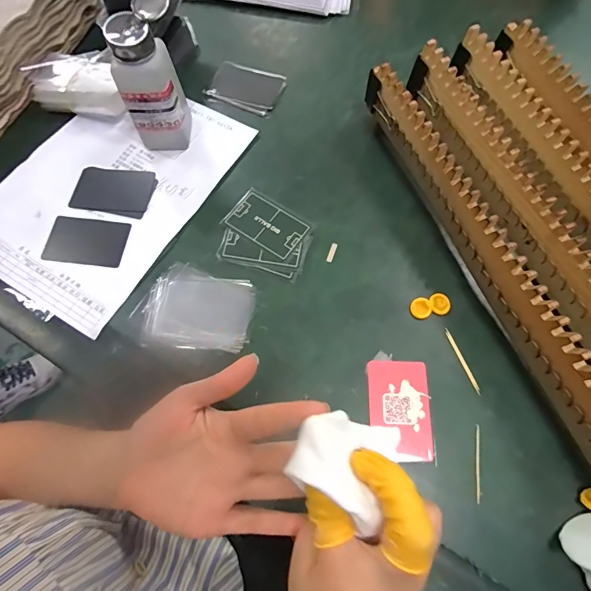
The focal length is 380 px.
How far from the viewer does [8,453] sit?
12.91 inches

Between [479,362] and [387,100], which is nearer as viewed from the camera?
[479,362]

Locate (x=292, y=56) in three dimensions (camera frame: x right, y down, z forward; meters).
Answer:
(-0.003, -0.315, 0.499)

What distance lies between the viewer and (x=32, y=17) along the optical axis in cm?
44.5

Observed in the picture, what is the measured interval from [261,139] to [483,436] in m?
0.393

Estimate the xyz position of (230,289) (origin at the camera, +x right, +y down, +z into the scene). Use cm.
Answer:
(-6.6, -0.6, 38.4)

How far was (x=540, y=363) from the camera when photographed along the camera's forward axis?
0.319m

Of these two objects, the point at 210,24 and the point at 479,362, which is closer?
the point at 479,362

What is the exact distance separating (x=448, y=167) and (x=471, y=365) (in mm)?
185

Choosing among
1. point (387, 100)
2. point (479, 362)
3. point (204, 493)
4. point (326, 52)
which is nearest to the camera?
point (204, 493)

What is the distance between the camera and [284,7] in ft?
1.725

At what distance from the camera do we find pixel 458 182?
1.123 feet

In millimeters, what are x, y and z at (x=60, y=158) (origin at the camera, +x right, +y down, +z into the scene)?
(-279, -163, 449)

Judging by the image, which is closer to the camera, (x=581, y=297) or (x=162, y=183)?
(x=581, y=297)

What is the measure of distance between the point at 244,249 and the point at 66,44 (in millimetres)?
386

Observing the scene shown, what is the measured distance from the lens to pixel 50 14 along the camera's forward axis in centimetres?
46.2

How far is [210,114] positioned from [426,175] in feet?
0.895

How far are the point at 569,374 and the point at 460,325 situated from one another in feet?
0.314

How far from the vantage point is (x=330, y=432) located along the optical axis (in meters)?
0.193

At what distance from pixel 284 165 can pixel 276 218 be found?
0.240ft

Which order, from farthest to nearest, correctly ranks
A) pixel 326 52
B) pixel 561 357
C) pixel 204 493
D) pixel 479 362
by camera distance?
pixel 326 52 > pixel 479 362 > pixel 561 357 > pixel 204 493

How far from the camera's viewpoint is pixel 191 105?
0.466 metres

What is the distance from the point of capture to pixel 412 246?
39.9 centimetres
